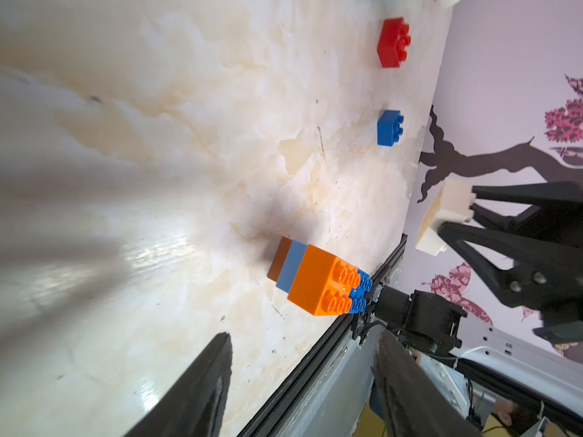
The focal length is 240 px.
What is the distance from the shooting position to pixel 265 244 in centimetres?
17.0

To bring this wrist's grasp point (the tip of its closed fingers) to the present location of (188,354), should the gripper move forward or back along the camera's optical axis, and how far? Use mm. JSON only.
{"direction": "forward", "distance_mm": 41}

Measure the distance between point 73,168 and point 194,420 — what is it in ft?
0.26

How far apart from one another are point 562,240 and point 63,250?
284mm

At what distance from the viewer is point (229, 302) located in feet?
0.51

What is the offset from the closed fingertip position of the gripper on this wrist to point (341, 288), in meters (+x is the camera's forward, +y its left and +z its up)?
(0.049, -0.027, 0.008)

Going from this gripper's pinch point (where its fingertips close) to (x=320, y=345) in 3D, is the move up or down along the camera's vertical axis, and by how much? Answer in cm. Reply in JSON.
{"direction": "down", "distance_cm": 10.4}

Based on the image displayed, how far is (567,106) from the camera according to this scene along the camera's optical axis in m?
0.49

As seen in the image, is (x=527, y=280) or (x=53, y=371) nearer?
(x=53, y=371)

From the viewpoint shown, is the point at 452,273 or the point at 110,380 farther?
the point at 452,273

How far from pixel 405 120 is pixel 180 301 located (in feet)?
1.36

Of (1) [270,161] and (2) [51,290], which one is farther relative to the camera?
(1) [270,161]

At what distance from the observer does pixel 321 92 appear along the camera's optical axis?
178 mm

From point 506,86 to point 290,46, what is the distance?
65.6cm

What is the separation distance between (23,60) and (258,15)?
0.09 metres

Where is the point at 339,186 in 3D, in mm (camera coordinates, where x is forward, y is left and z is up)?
(247, -50, 31)

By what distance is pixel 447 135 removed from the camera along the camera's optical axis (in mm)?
611

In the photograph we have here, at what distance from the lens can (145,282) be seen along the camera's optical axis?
0.11m

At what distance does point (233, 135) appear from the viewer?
12.5 cm

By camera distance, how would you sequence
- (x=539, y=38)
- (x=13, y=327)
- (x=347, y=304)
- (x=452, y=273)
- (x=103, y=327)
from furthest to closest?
(x=452, y=273)
(x=539, y=38)
(x=347, y=304)
(x=103, y=327)
(x=13, y=327)

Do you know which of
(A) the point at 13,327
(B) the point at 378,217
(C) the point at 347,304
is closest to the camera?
(A) the point at 13,327

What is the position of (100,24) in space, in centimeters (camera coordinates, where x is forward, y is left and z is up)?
(7.5, 5.8, 5.5)

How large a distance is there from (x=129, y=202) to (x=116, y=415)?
90 millimetres

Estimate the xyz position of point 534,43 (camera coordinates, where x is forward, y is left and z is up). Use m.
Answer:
(0.492, -0.524, 0.352)

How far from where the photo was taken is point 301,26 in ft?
0.48

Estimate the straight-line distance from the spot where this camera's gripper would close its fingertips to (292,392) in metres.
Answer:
0.22

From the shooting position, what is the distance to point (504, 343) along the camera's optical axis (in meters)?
0.37
